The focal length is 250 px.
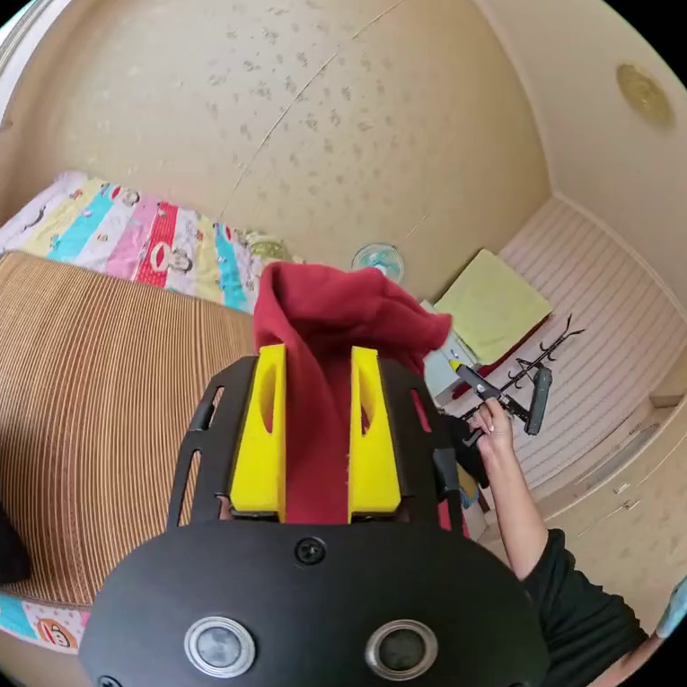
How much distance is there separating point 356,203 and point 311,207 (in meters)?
0.347

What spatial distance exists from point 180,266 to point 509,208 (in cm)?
313.5

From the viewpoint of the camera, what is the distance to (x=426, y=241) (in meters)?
2.270

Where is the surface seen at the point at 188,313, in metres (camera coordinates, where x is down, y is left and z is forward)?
(-0.103, 0.517, 0.748)

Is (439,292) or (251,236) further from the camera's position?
(439,292)

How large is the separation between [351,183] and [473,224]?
1.497m

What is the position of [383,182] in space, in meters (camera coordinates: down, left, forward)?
(-1.189, -0.310, 1.669)

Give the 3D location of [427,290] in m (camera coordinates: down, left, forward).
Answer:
(-0.610, -0.976, 2.824)

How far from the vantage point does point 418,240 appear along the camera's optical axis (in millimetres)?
2223

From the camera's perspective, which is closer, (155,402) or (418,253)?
(155,402)

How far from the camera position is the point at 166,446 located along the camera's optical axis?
43.2cm

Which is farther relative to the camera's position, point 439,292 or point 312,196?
point 439,292

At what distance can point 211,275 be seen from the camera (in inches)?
38.74

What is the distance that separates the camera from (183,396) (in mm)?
547

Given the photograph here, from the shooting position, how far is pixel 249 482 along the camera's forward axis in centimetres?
6.2

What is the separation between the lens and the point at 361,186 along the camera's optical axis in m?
1.636

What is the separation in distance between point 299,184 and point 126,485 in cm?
174.4

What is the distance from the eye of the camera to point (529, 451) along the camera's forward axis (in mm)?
2219

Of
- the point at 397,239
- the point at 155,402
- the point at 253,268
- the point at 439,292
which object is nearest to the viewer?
the point at 155,402

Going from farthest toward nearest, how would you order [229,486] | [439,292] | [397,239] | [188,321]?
1. [439,292]
2. [397,239]
3. [188,321]
4. [229,486]

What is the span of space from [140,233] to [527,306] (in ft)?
10.139

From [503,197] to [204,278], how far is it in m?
2.862

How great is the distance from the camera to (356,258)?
1.829 meters
